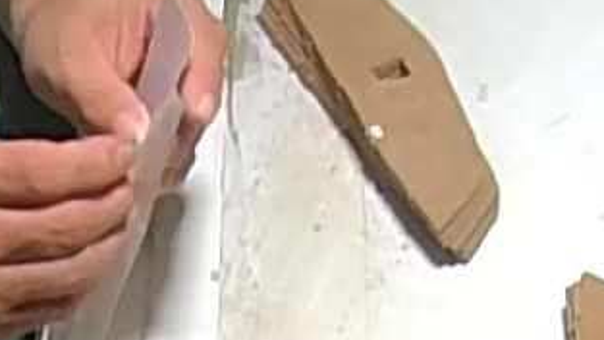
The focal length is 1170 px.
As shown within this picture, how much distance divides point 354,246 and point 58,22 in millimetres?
204

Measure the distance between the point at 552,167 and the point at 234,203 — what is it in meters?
0.183

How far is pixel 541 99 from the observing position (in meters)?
0.694

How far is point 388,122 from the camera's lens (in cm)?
64.5

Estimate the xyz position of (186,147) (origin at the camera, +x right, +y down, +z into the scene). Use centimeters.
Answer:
(-4.9, -0.9, 50.6)

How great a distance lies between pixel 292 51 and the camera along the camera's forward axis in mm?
714

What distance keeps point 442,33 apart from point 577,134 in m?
0.111

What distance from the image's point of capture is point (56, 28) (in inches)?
20.60

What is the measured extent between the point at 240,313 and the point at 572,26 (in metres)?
0.287

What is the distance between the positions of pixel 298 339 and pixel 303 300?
0.024 metres

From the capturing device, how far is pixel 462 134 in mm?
636

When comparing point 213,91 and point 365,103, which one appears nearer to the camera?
point 213,91

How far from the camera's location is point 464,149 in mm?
628

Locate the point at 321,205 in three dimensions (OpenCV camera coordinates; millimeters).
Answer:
(11, 20, 658)

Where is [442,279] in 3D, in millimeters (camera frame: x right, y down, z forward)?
(75, 58, 623)

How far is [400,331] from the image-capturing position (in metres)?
0.607

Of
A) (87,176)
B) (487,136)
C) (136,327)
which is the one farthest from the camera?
(487,136)

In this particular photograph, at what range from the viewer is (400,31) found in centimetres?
68.1

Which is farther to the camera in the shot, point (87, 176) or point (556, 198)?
point (556, 198)

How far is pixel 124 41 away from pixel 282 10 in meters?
0.211

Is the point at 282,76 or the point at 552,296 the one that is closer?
the point at 552,296

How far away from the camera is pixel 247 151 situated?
0.686 m

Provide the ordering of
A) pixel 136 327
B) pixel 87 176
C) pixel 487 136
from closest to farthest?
1. pixel 87 176
2. pixel 136 327
3. pixel 487 136
